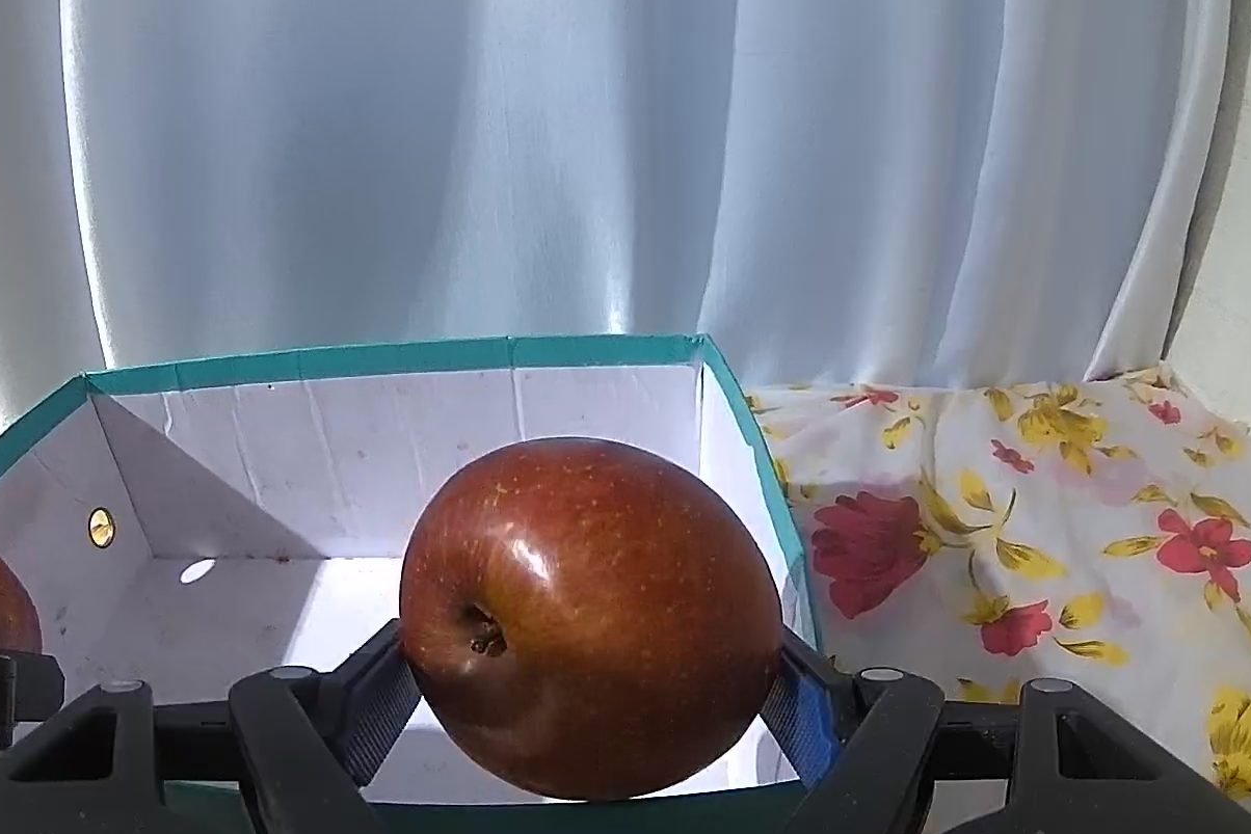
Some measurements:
The estimated depth of the reddish-brown fruit at [587, 604] from the camera is 4 inches.
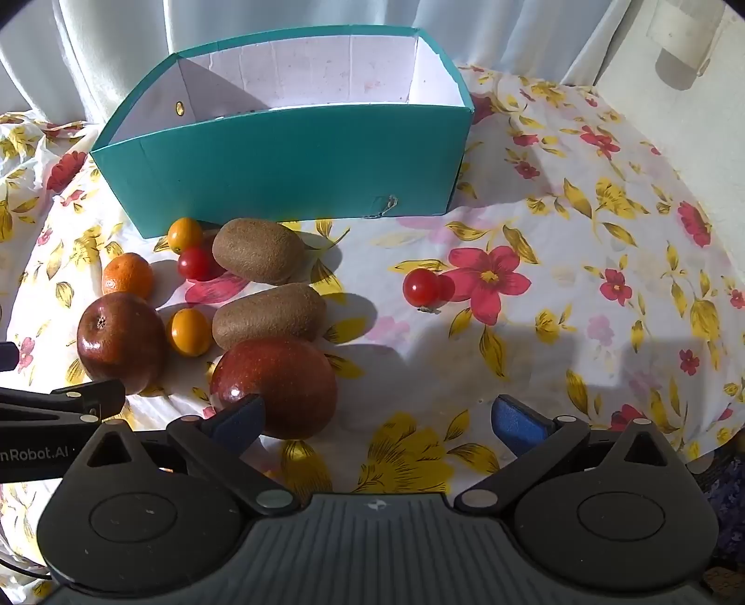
The estimated depth of the cherry tomato at [420, 282] from the camera is 9 inches.
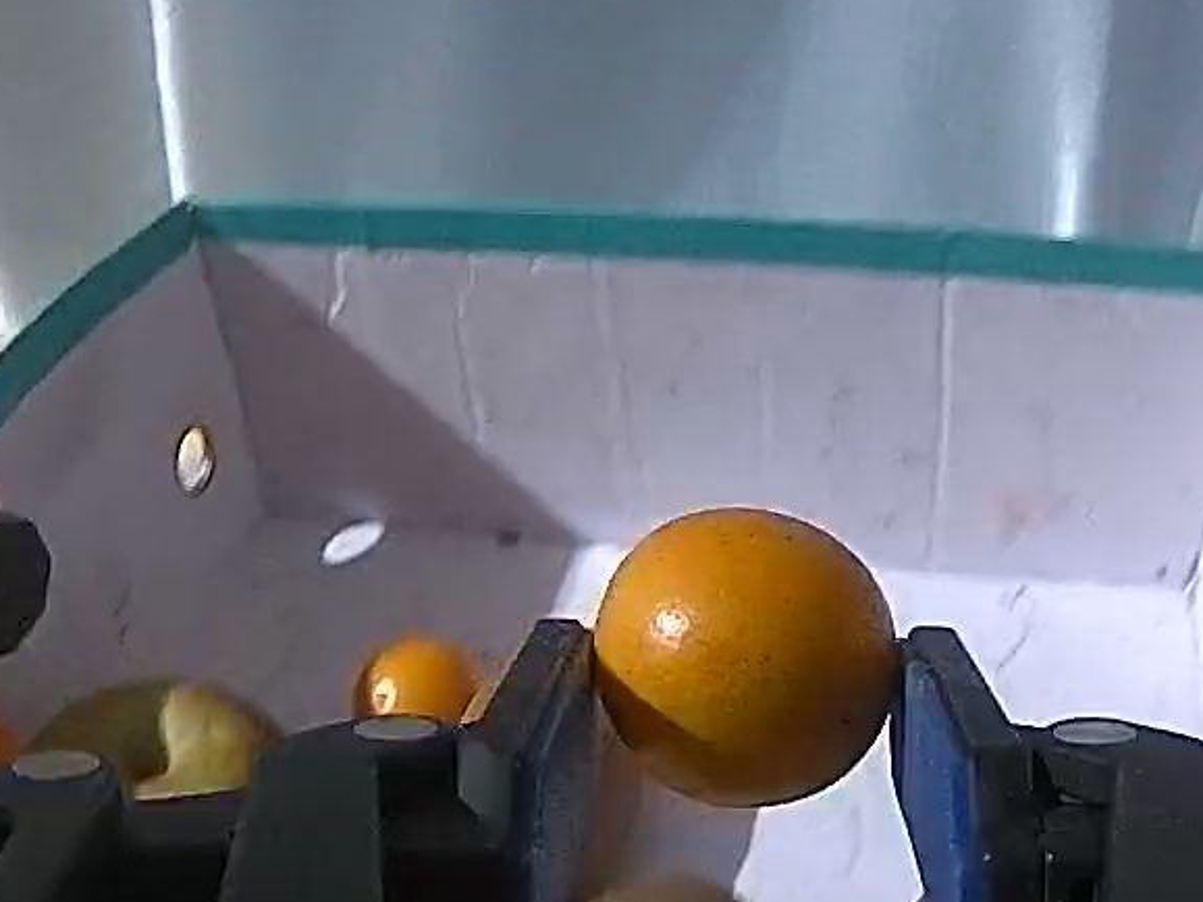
The estimated depth of the orange fruit at [744, 647] from the camera is 5 inches.
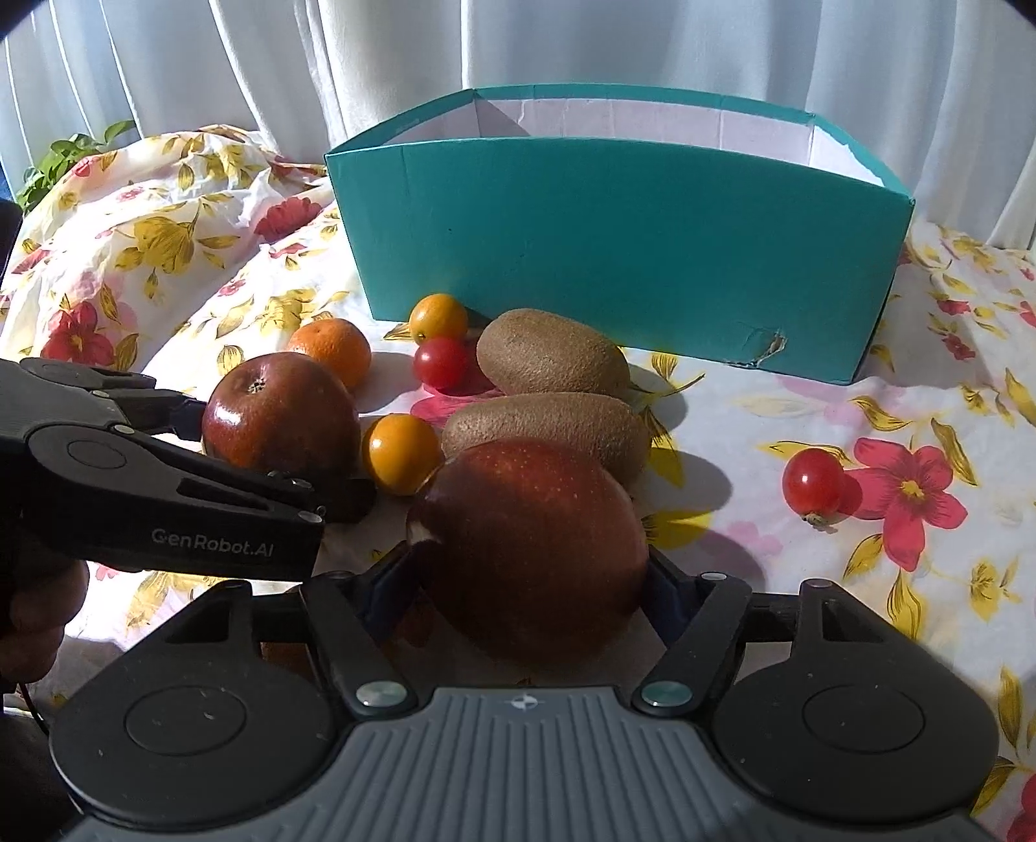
The estimated depth of the cherry tomato at [440, 361] from the camera is 9 inches.
